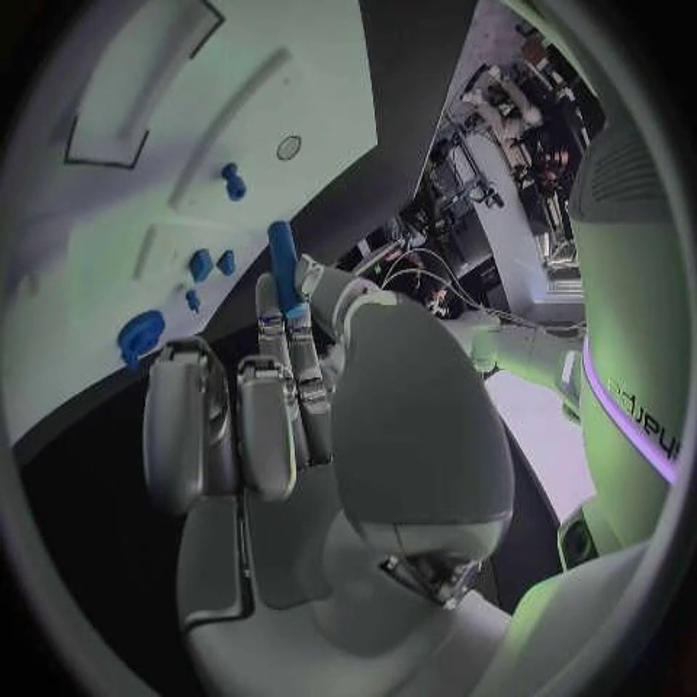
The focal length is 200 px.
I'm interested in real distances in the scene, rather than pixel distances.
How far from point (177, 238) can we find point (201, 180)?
0.051m

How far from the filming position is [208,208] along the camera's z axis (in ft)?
0.389

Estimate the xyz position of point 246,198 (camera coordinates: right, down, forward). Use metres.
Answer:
(-0.088, -0.106, 0.142)

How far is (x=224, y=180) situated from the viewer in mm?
108

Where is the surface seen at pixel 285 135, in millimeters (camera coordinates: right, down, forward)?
(-45, -128, 111)

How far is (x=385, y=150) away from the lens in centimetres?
21.4

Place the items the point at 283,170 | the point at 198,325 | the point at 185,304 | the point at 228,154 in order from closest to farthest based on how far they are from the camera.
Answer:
the point at 228,154 < the point at 283,170 < the point at 185,304 < the point at 198,325

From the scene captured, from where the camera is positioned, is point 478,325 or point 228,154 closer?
point 228,154

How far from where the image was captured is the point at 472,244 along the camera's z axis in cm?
117.1

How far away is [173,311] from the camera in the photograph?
19.3cm

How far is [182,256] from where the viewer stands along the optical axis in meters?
0.136

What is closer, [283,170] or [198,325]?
[283,170]

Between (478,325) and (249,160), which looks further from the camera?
(478,325)

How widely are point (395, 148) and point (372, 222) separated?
0.297 metres

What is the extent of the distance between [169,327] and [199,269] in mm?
136

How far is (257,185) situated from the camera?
0.139 metres

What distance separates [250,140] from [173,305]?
18.5 centimetres

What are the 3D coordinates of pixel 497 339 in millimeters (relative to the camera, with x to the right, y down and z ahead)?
(354, -15, 372)

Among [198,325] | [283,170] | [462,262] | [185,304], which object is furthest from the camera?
[462,262]

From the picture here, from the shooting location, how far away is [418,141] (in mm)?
230

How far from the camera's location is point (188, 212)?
10.6 cm

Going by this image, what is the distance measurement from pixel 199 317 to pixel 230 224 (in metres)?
0.183

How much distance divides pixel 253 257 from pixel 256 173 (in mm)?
140
